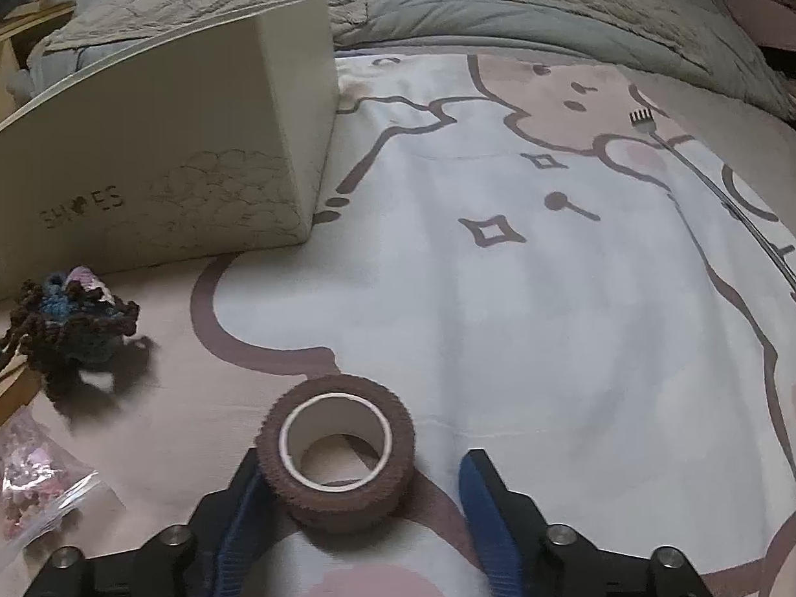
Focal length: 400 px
Prompt: For my lab report, what is the width of the brown fuzzy tape roll? Use a full sentence.
Response: A gripper closing on the brown fuzzy tape roll needs an opening of about 1.6 inches.

Prompt: the depth at the cartoon-print blanket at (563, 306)? Use a full sentence.
Response: From the viewpoint of this photo, the cartoon-print blanket is 5.9 inches away.

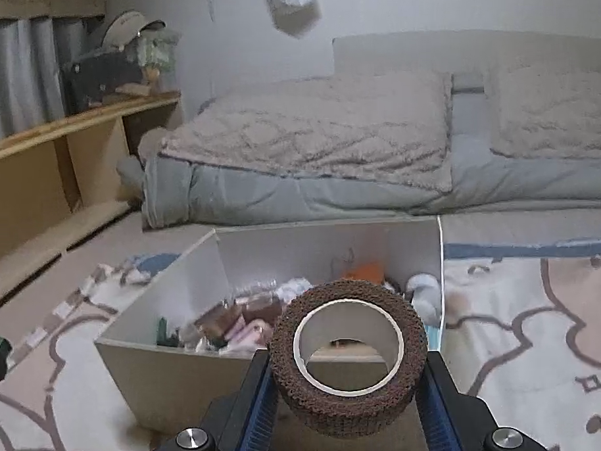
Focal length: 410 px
Prompt: For my lab report, what is the width of the brown bandage roll? Use a full sentence.
Response: A gripper closing on the brown bandage roll needs an opening of about 1.7 inches.

Prompt: the depth at the brown bandage roll? Use a full sentence.
Response: From the viewpoint of this photo, the brown bandage roll is 4.9 inches away.

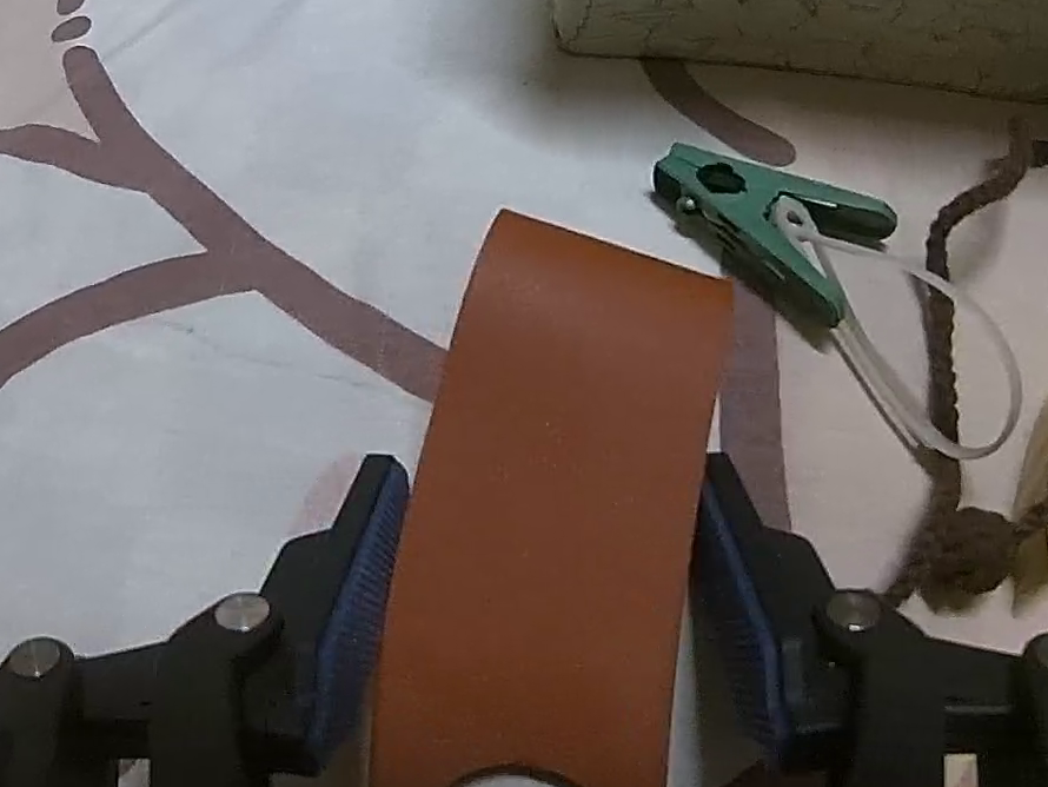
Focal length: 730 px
Prompt: For my lab report, what is the width of the brown leather sleeve? Use a full sentence.
Response: A gripper closing on the brown leather sleeve needs an opening of about 1.6 inches.

Prompt: the depth at the brown leather sleeve? Use a full sentence.
Response: From the viewpoint of this photo, the brown leather sleeve is 3.8 inches away.

